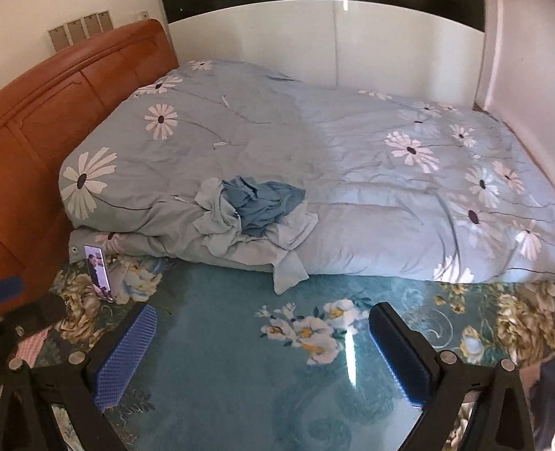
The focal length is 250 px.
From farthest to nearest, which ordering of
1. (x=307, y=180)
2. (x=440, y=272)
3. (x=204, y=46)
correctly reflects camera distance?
(x=204, y=46) → (x=307, y=180) → (x=440, y=272)

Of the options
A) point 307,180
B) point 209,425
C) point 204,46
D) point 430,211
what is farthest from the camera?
point 204,46

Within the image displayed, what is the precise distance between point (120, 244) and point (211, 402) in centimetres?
47.8

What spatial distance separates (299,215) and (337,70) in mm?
1146

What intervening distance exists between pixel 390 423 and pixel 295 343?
0.852 ft

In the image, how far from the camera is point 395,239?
537 millimetres

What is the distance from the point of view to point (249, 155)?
81.0 cm

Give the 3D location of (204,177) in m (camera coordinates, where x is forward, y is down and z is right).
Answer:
(0.714, -0.143, -0.215)

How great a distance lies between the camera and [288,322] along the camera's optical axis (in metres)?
0.493

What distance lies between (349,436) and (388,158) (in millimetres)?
766

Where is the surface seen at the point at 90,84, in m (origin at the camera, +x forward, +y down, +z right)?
(0.644, -0.545, -0.696)

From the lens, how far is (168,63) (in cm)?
106.8

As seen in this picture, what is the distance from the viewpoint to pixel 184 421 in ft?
1.204

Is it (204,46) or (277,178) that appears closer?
(277,178)

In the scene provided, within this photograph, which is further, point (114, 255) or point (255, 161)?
point (255, 161)

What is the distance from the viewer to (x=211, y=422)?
1.202ft

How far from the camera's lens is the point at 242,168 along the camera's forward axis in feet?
2.519

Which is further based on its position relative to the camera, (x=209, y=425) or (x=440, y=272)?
(x=440, y=272)

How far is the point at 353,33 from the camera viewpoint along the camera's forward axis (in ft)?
3.494

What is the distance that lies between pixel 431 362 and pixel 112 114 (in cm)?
99.8

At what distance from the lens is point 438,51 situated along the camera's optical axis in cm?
98.0

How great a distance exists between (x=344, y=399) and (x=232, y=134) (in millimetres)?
883

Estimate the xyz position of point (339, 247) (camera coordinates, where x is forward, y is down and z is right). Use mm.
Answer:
(541, 47, 138)
